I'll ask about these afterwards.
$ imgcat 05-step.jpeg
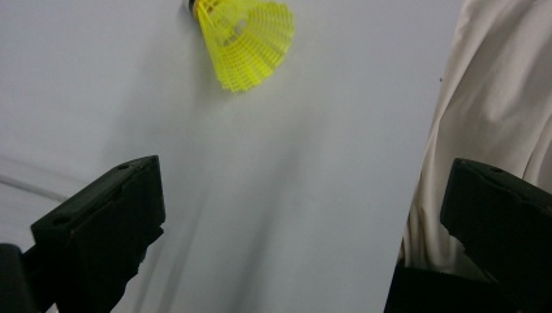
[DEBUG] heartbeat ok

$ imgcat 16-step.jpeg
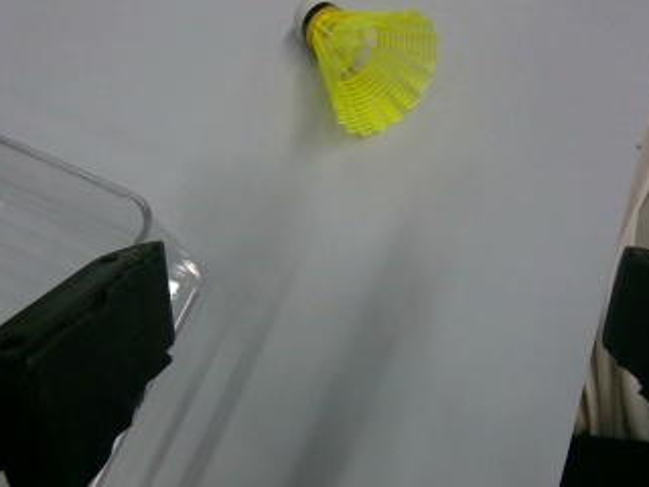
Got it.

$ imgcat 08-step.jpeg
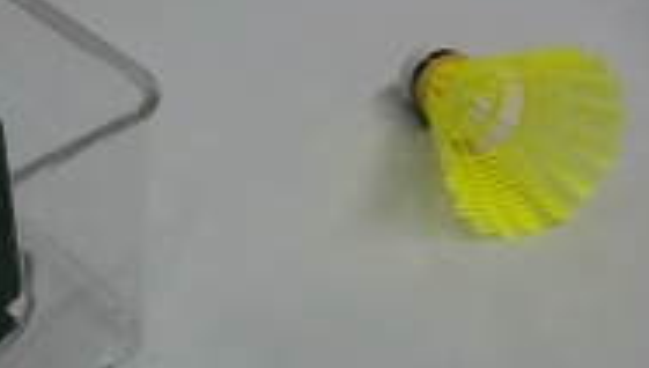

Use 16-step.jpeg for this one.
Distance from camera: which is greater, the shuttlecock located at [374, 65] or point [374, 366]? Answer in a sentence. Of the shuttlecock located at [374, 65] and point [374, 366], the more remote from the camera is the shuttlecock located at [374, 65].
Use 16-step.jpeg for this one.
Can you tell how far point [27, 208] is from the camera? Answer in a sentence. The distance from the camera to point [27, 208] comes out to 23 cm.
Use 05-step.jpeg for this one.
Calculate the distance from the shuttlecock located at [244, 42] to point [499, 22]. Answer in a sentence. The vector from the shuttlecock located at [244, 42] to point [499, 22] has a length of 22 cm.
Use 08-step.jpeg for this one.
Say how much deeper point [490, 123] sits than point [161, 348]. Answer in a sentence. Relative to point [161, 348], point [490, 123] is further back by 8 cm.
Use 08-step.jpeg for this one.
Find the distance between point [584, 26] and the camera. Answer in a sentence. Judging by eye, point [584, 26] is 38 cm from the camera.
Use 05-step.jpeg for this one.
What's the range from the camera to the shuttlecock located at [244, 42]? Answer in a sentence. The shuttlecock located at [244, 42] has a depth from the camera of 21 cm.
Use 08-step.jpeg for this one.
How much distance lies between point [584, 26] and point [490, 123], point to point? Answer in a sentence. From point [584, 26] to point [490, 123] it is 14 cm.
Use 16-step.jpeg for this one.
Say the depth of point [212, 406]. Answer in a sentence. Point [212, 406] has a depth from the camera of 20 cm.
